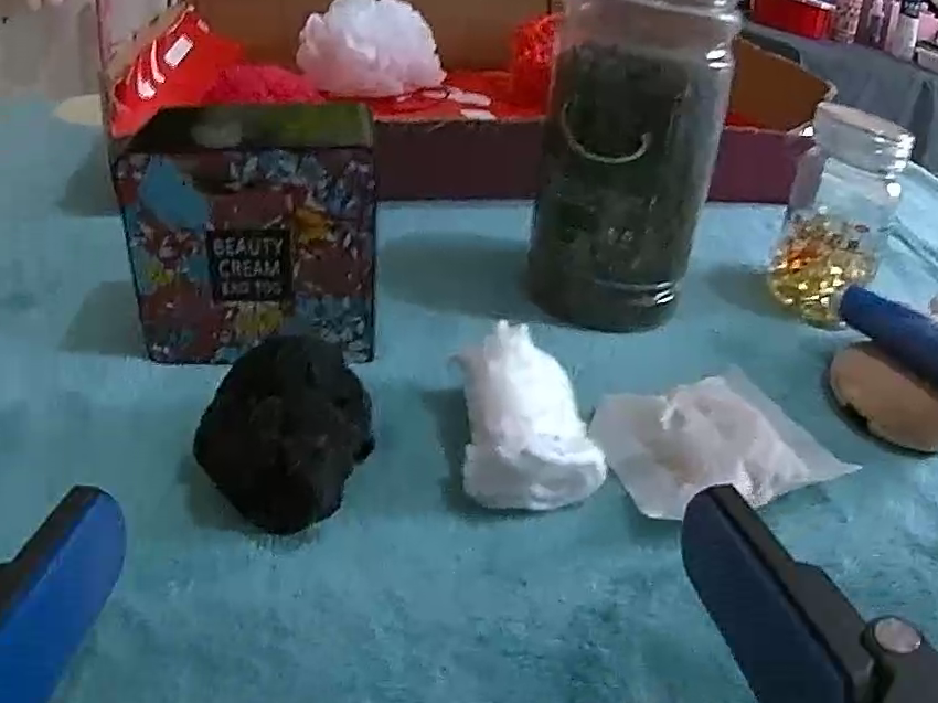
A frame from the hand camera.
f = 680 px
Which one, the black fuzzy pom-pom at column 286, row 430 or the white cotton wad at column 531, row 456, is not the leftmost of the two? -> The white cotton wad
In image pixels, stepping by dx = x of the white cotton wad at column 531, row 456 minus x of the black fuzzy pom-pom at column 286, row 430 moves you which way, left or right? -> Right
